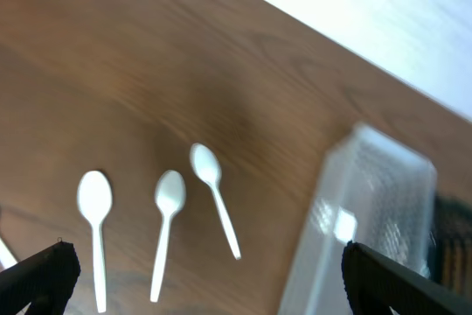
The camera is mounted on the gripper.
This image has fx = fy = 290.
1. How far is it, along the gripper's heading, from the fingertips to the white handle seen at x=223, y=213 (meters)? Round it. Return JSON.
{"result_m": 0.26}
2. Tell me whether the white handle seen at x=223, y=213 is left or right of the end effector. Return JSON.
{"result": "right"}
